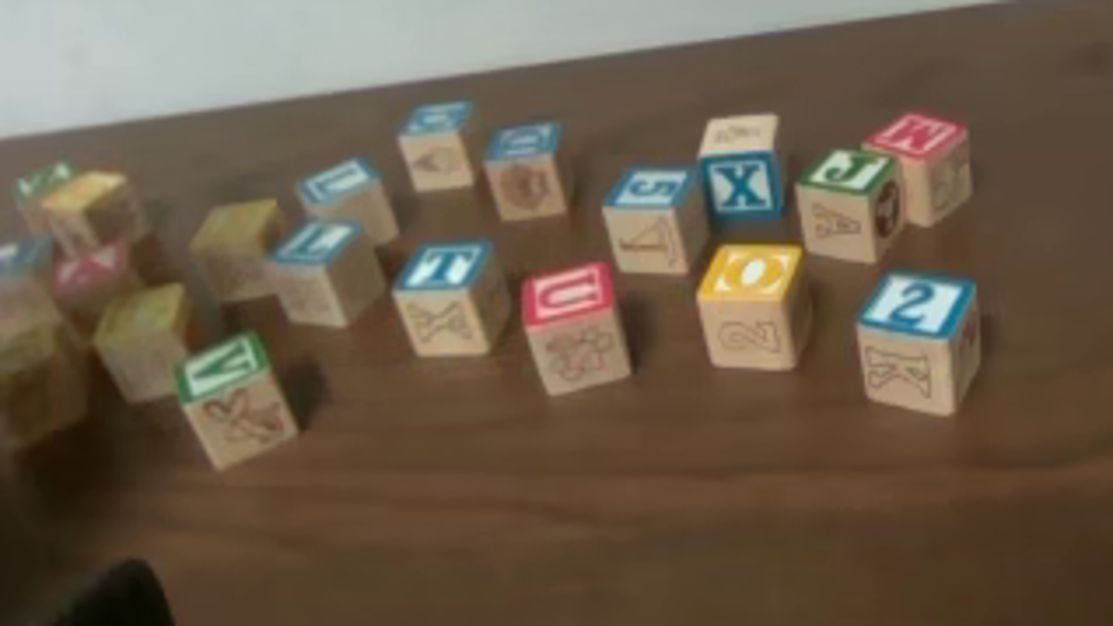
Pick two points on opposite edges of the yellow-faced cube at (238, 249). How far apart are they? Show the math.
True span ≈ 4.0 cm
Edges: (238, 204), (238, 299)
Span in the image = 299 − 204 = 95 px
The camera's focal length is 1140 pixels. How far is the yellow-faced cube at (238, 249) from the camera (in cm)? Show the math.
Distance = focal length × true span / span in the image = 1140 × 4.0 / 95 = 48.0 cm
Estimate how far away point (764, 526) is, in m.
0.32
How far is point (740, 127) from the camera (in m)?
0.47
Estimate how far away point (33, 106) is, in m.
0.68
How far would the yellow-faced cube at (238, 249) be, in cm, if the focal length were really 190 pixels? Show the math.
Distance = focal length × true span / span in the image = 190 × 4.0 / 95 = 8.0 cm
